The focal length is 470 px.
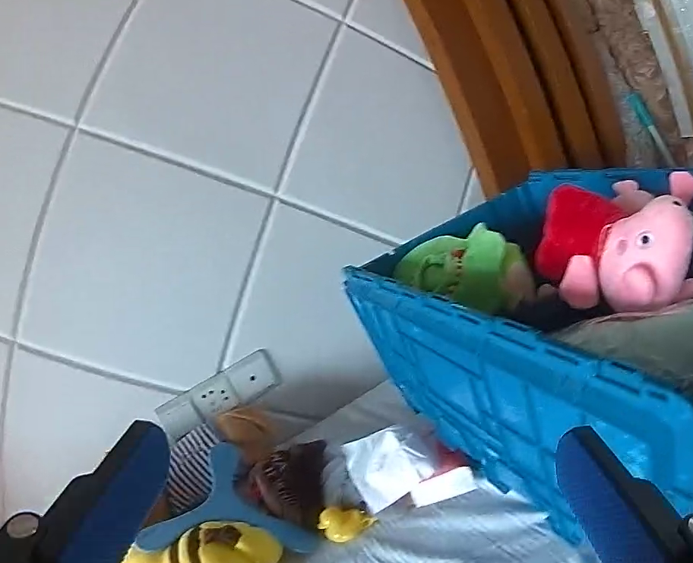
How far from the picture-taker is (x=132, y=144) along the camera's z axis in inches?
30.55

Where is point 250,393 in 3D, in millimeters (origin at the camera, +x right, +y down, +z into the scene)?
(-193, 225, 906)

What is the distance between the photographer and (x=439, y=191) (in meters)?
1.03

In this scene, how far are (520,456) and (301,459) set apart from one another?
42.1 centimetres

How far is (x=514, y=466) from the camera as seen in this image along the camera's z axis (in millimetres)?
395

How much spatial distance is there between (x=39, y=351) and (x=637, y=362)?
0.92 meters

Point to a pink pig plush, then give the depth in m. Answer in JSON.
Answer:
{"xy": [641, 257], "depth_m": 0.337}

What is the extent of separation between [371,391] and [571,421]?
691 mm

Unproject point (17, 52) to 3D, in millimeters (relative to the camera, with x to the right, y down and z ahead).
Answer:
(-636, -444, 651)

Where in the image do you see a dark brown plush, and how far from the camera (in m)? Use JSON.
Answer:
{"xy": [292, 469], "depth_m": 0.683}

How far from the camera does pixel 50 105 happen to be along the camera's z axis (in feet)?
2.30

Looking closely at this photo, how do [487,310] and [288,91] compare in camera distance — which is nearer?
[487,310]

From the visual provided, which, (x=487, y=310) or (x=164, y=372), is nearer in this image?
(x=487, y=310)

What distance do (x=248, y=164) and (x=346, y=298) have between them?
1.108 feet

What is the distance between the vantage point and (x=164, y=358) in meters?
0.84

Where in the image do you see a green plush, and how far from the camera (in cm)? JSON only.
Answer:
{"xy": [459, 264], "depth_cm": 59.3}

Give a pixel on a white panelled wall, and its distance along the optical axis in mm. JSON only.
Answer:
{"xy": [132, 120], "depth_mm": 769}

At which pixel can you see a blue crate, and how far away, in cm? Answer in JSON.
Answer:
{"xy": [550, 409], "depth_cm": 29.1}

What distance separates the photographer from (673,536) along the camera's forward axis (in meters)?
0.06

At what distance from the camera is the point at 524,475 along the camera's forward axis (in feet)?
1.25

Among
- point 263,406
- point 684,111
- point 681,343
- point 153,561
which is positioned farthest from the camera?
point 684,111

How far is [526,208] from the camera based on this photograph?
78.2cm

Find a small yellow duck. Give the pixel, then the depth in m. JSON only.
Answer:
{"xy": [345, 523], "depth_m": 0.580}
